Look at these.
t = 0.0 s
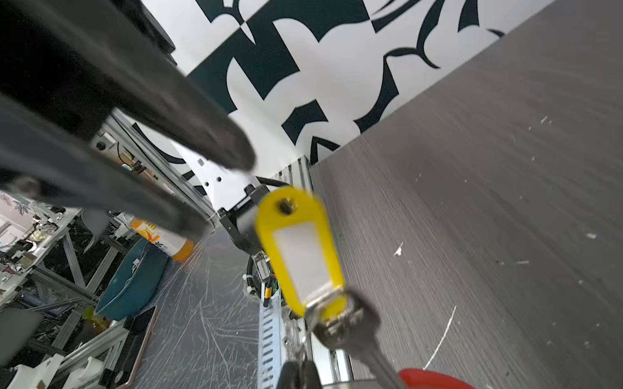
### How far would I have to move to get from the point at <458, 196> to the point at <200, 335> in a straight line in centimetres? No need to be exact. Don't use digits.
forty-six centimetres

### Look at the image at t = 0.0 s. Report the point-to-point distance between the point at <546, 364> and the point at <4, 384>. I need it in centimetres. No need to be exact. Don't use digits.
one hundred centimetres

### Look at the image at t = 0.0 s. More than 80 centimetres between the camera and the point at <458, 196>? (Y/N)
N

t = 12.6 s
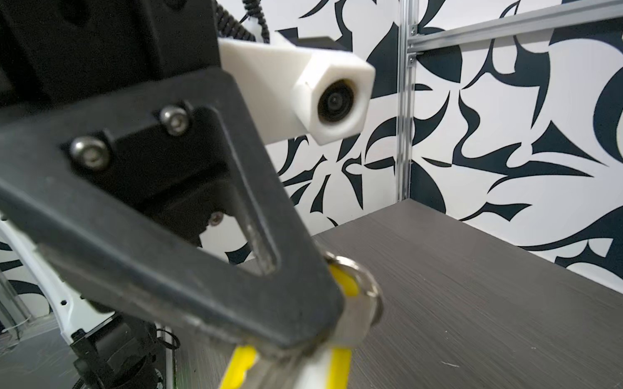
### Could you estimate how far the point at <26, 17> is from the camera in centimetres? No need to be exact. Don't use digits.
six centimetres

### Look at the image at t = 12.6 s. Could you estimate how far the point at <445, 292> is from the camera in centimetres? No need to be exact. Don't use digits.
fifty-two centimetres

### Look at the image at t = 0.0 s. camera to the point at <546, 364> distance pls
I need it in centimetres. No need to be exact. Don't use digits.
twenty-two centimetres

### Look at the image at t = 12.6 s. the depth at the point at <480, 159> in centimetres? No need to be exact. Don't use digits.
seventy centimetres

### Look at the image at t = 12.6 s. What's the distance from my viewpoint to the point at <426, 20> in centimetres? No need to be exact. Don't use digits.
seventy-five centimetres

